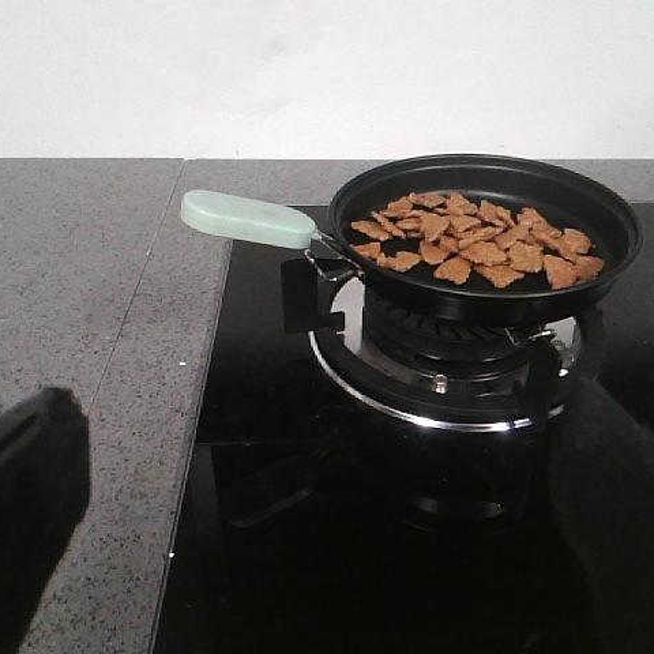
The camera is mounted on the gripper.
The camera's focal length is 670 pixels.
If an object sitting exactly at the photo's centre swapped places with the pale-green handle, which way would that object move, right or left?
Answer: left
Once the photo is flipped left to right, which side of the frame holds the pale-green handle, left or right?
Answer: right
